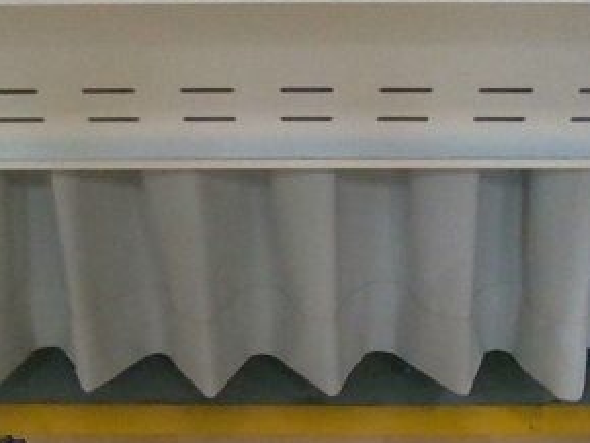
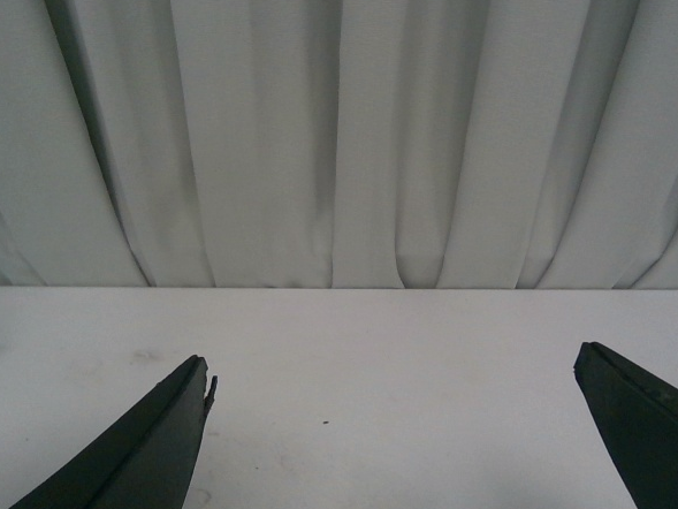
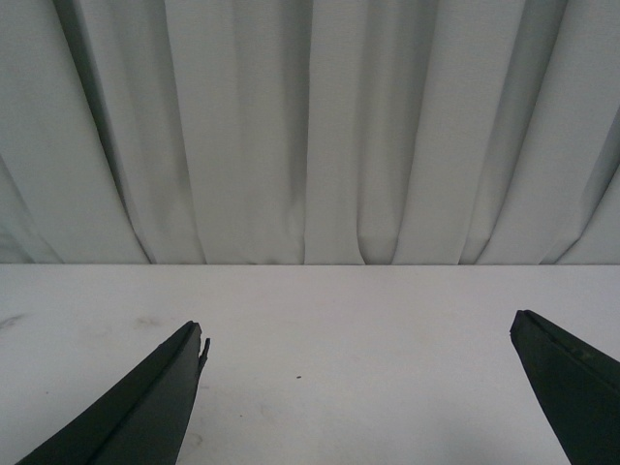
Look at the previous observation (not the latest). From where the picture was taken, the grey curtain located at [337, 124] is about 439 mm away.
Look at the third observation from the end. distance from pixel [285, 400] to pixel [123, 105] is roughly 408 mm
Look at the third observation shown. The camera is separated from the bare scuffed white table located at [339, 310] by 490 mm.
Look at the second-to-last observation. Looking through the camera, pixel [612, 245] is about 511 mm away.
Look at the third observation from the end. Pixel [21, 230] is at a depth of 860 mm.
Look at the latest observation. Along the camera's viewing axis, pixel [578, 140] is 430 mm out.
